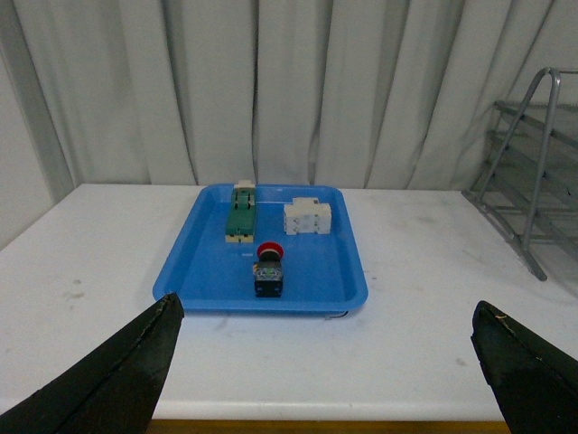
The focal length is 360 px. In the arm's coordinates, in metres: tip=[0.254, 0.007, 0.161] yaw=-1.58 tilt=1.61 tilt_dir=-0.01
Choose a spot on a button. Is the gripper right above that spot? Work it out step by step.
Button: pixel (268, 269)
Going straight down, the gripper lands: below the picture
Offset right in the picture ≈ -0.031 m
Offset up in the picture ≈ 0.302 m
Picture right, in the arm's axes = (cos(yaw), sin(yaw)) = (cos(-1.58), sin(-1.58)) = (-0.009, -1.000)
Picture up, in the arm's axes = (-sin(yaw), cos(yaw)) = (1.000, -0.009)
Move = offset right × picture right + offset up × picture up = -0.031 × (-0.009, -1.000) + 0.302 × (1.000, -0.009) = (0.302, 0.028) m
Goal = tip + move = (0.254, 0.007) + (0.302, 0.028) = (0.556, 0.035) m
Distance to move = √(0.302² + 0.028²) = 0.303 m
Lined up (within 0.02 m)? 0.303 ≥ 0.02, so no
